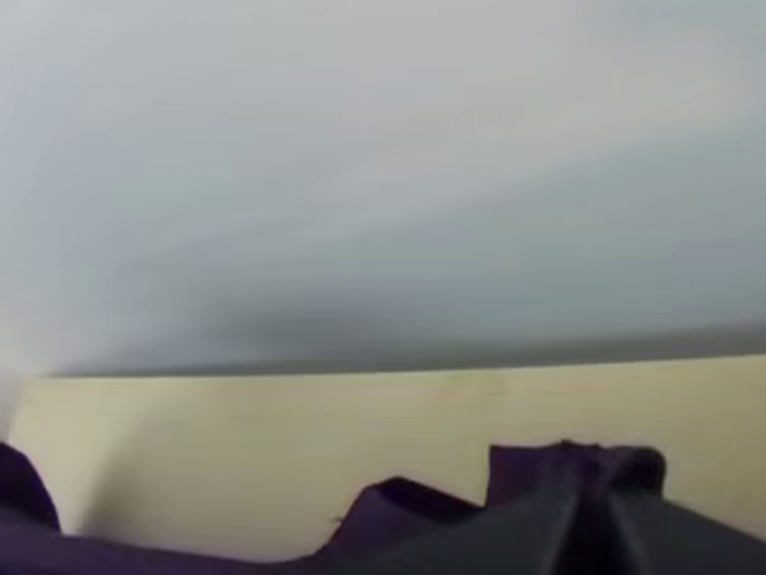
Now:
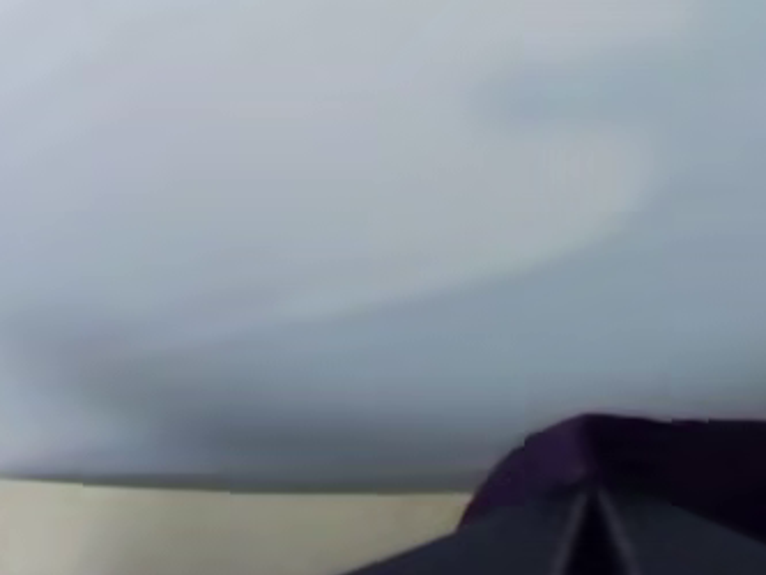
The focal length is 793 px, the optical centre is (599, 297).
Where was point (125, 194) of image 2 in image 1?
[186, 72]
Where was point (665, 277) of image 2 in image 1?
[703, 146]
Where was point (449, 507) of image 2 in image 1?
[496, 387]
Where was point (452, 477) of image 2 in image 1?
[506, 354]
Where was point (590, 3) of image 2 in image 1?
out of view
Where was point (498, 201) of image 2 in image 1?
[537, 66]
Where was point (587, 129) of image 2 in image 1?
out of view
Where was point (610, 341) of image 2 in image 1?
[653, 215]
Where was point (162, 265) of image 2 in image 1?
[222, 143]
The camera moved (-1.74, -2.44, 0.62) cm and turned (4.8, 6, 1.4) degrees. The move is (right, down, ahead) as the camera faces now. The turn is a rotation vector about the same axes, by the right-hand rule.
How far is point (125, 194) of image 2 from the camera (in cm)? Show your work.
In image 1: (186, 72)
Lens distortion: too large to triangulate
Depth by eye ≈ 26.5 cm
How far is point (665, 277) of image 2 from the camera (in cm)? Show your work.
In image 1: (703, 146)
Lens distortion: small
Corrected for the turn = (703, 146) rotated by (-4.8, -6, -1.4) degrees = (616, 213)
Parallax in y = 213 - 277 = -64 px
Pixels from centre = 213 - 297 = -84 px
Depth = (focal length * move down - pixels from centre * move ahead) / parallax = (793 * (-2.44) - (-84) * 0.62) / (-64) = (-1934.92 - (-52.08)) / (-64) = -1882.84 / (-64) = 29.4 cm
